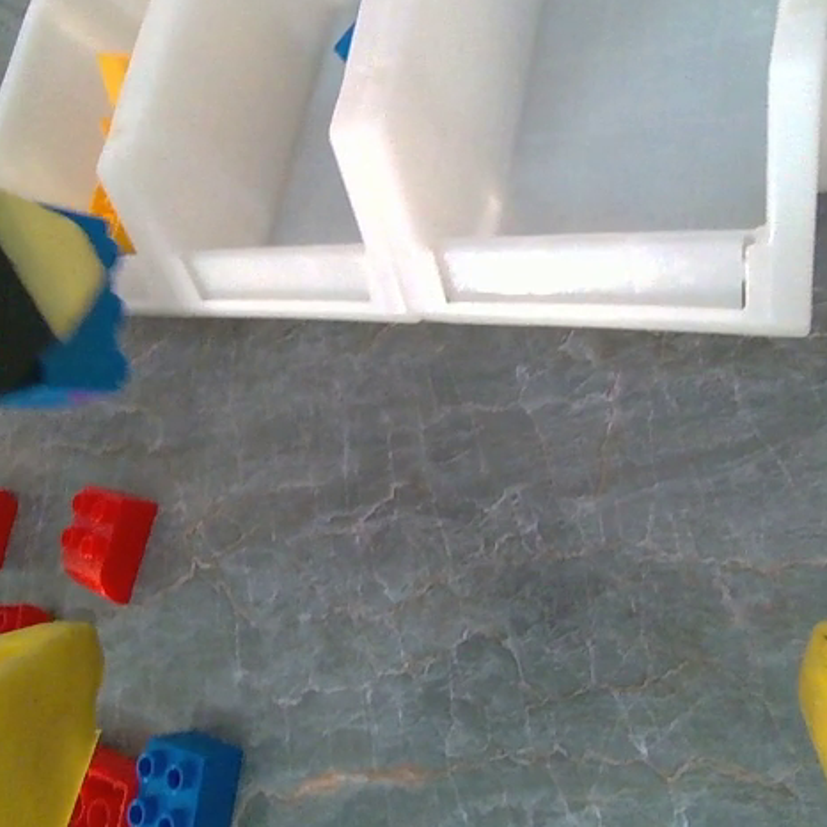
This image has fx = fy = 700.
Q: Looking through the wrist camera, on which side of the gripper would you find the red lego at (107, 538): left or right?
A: Left
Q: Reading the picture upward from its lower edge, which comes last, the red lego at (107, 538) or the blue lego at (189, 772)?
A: The red lego
